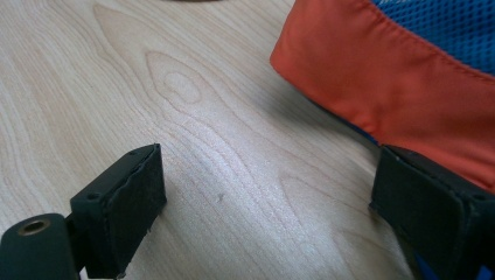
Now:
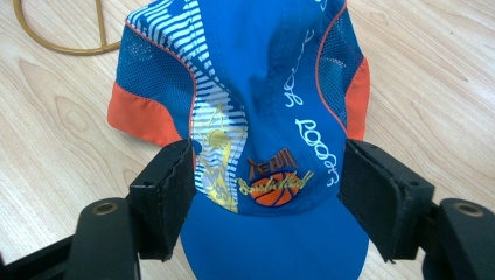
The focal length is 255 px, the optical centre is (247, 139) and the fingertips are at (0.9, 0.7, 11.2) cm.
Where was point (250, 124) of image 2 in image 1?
out of view
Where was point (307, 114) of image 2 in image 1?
out of view
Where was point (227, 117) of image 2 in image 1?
out of view
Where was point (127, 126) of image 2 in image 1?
[314, 78]
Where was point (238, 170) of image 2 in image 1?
out of view
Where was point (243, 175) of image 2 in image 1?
out of view
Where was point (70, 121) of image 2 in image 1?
[171, 88]
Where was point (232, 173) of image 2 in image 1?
out of view
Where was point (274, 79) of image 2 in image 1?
out of view
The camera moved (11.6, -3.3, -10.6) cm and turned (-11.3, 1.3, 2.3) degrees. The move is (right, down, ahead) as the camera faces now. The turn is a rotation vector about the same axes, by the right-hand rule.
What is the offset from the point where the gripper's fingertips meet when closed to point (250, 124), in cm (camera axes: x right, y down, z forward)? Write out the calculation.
Same point in image 1: out of view, so can't triangulate
Depth: about 13.0 cm
Right of the camera = (x - centre x) * depth / focal length = (250 - 247) * 13.0 / 255 = 0.2 cm
Down from the camera = (y - centre y) * depth / focal length = (124 - 139) * 13.0 / 255 = -0.8 cm
From the fingertips = (right, down, depth) - fingertips = (0.2, -0.8, 13.0) - (0.9, 0.7, 11.2) = (-0.7, -1.5, 1.8) cm
If I closed now, would that point be between the fingertips? no
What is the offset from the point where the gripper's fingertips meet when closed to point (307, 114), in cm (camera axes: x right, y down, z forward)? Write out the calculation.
Same point in image 1: out of view, so can't triangulate
Depth: about 16.3 cm
Right of the camera = (x - centre x) * depth / focal length = (307 - 247) * 16.3 / 255 = 3.8 cm
Down from the camera = (y - centre y) * depth / focal length = (114 - 139) * 16.3 / 255 = -1.6 cm
From the fingertips = (right, down, depth) - fingertips = (3.8, -1.6, 16.3) - (0.9, 0.7, 11.2) = (2.9, -2.3, 5.1) cm
If I closed now, would that point be between the fingertips? no
